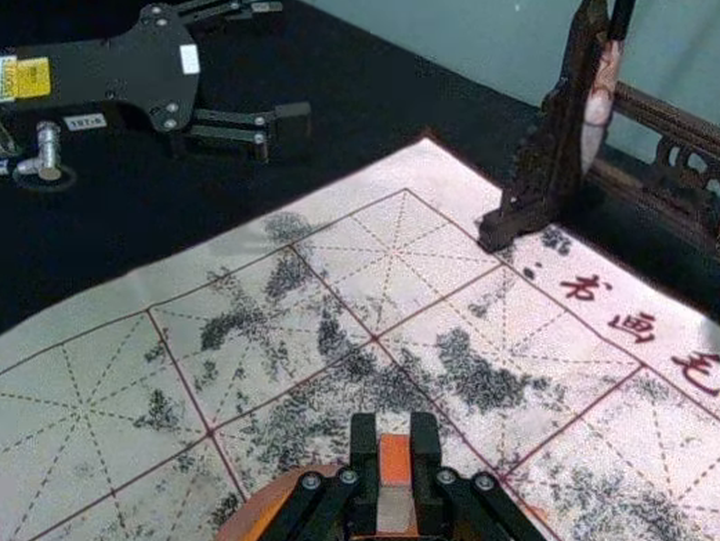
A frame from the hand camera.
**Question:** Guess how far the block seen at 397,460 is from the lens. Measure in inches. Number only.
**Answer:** 6.2

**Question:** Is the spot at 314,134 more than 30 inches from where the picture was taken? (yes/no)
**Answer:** no

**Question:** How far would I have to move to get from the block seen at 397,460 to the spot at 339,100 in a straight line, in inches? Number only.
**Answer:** 16.1

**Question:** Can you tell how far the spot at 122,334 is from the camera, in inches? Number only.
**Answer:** 12.5

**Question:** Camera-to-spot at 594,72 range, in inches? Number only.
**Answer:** 10.5

